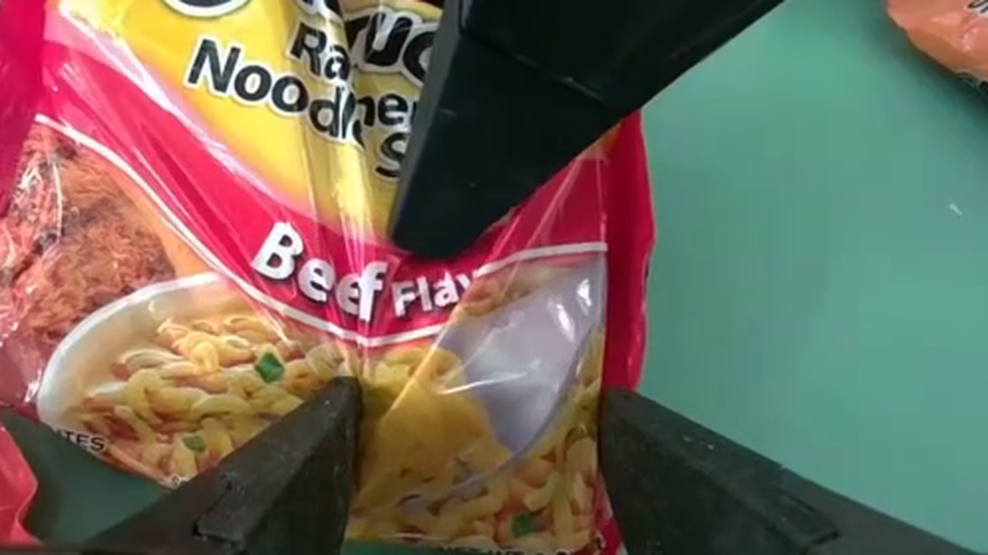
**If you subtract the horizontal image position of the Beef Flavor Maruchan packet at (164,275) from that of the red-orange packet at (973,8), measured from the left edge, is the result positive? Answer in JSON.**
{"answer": "yes"}

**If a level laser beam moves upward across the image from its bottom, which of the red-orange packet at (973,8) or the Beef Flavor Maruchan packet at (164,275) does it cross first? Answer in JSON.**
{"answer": "the Beef Flavor Maruchan packet"}

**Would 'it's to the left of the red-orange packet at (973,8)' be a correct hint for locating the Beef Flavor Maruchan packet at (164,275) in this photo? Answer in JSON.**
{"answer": "yes"}

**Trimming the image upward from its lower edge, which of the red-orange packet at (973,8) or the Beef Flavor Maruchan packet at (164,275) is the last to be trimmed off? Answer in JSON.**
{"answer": "the red-orange packet"}

